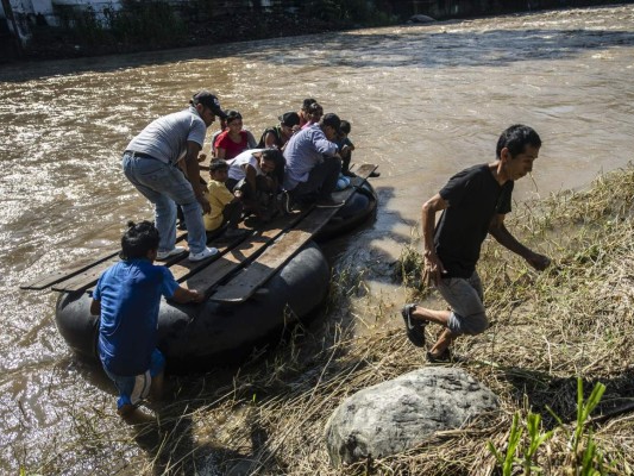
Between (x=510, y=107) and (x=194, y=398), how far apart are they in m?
9.54

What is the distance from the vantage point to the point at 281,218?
5754 mm

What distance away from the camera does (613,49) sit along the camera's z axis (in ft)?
53.8

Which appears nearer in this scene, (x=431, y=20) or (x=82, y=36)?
(x=82, y=36)

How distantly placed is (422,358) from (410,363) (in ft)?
0.32

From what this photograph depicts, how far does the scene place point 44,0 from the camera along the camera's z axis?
786 inches

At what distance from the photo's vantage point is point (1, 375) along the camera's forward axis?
4.14 metres

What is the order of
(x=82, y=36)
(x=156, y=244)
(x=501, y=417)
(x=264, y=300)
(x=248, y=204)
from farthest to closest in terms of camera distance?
(x=82, y=36), (x=248, y=204), (x=264, y=300), (x=156, y=244), (x=501, y=417)

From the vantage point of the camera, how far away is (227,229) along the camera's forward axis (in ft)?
17.6

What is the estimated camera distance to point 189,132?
438cm

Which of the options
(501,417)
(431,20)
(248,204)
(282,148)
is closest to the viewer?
(501,417)

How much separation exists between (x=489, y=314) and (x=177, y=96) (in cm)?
1089

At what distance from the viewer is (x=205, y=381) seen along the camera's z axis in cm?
402

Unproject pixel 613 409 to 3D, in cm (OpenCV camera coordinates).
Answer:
(148, 86, 283)

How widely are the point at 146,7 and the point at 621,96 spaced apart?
1777 cm

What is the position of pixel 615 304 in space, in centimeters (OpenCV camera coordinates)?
(195, 43, 369)

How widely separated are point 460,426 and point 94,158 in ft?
26.5

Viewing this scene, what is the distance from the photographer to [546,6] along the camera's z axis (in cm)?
3003

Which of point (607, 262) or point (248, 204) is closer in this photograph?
point (607, 262)

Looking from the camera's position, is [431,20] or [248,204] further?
[431,20]

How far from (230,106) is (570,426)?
1065 cm

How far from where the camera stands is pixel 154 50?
71.2 ft

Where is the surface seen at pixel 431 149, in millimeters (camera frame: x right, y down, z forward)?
(1849, -1435, 9162)
